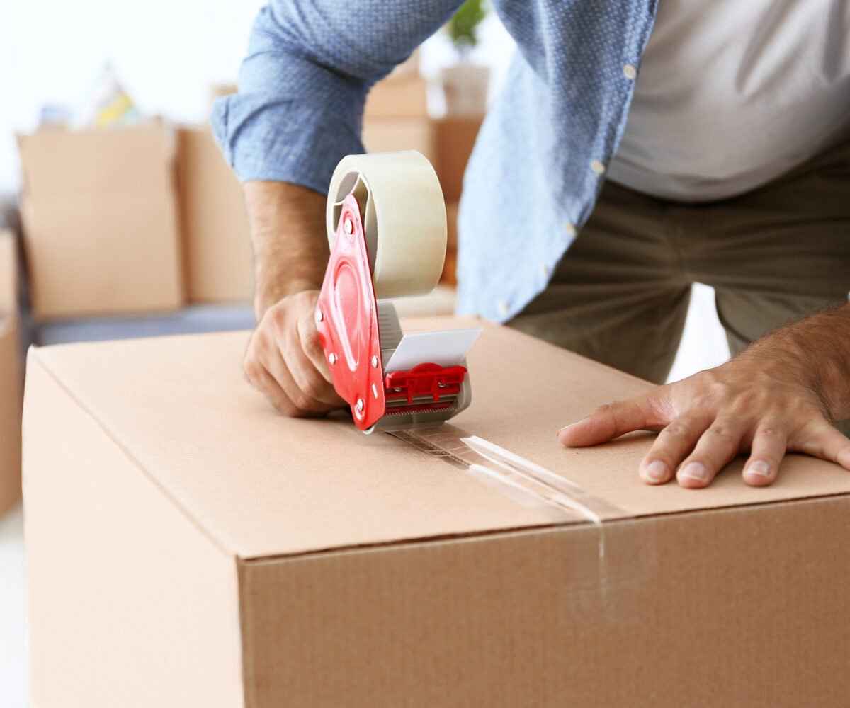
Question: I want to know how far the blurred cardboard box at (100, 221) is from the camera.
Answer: about 3.07 m

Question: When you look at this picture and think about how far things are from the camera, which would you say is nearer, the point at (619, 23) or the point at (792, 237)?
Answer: the point at (619, 23)

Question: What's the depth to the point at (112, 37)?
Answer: about 3.83 m

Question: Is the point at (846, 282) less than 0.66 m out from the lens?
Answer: no

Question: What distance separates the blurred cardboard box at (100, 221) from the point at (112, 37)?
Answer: about 0.92 m

